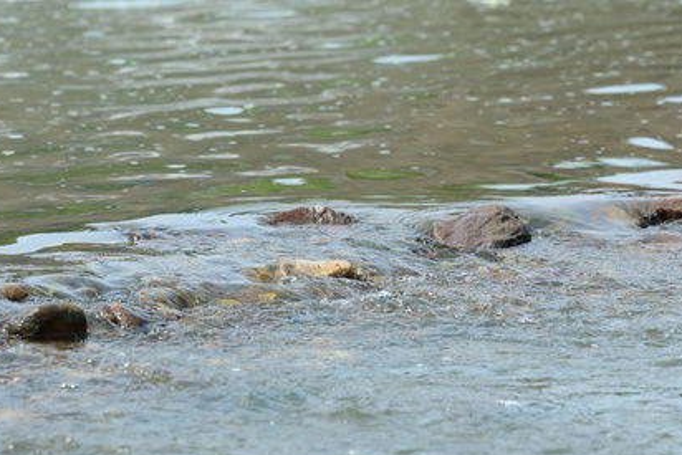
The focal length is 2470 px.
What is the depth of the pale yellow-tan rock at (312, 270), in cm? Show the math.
Edges: (277, 267), (356, 269)
Physical size ~ 38.8 cm
Apparent size = sqrt((356 - 277)**2 + (269 - 267)**2) = 79 px
Depth = focal length * physical size / apparent size = 2470 * 38.8 / 79 = 1213.1 cm
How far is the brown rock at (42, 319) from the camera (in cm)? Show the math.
Edges: (6, 327), (88, 327)
Physical size ~ 32.9 cm
Apparent size = 88 - 6 = 82 px
Depth = focal length * physical size / apparent size = 2470 * 32.9 / 82 = 991.0 cm
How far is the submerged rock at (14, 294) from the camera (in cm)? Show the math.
Edges: (0, 291), (30, 294)
Physical size ~ 14.2 cm
Apparent size = sqrt((30 - 0)**2 + (294 - 291)**2) = 30 px
Depth = focal length * physical size / apparent size = 2470 * 14.2 / 30 = 1169.1 cm
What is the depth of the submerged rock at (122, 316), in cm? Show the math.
Edges: (99, 306), (143, 327)
Physical size ~ 20.6 cm
Apparent size = sqrt((143 - 99)**2 + (327 - 306)**2) = 49 px
Depth = focal length * physical size / apparent size = 2470 * 20.6 / 49 = 1038.4 cm
